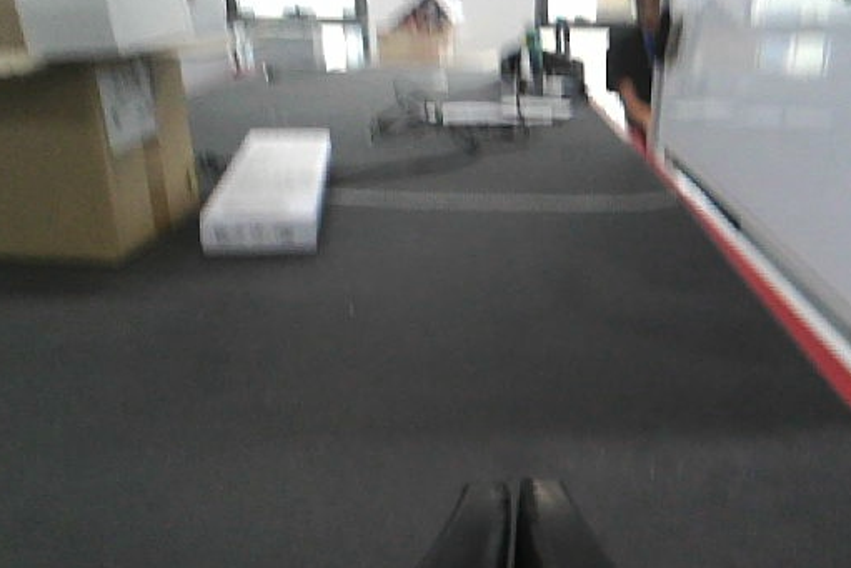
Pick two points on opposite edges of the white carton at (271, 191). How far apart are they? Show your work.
Real span ≈ 14.7 cm
Opposite edges: (213, 191), (322, 191)
Apparent span = 322 − 213 = 109 px
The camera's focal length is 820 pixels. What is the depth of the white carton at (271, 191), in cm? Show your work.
Distance = focal length × real span ÷ apparent span = 820 × 14.7 ÷ 109 = 110.6 cm
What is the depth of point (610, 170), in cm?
155.5
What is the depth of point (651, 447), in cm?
63.3
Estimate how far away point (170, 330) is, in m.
0.818
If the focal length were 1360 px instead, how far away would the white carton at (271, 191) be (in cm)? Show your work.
Distance = focal length × real span ÷ apparent span = 1360 × 14.7 ÷ 109 = 183.4 cm
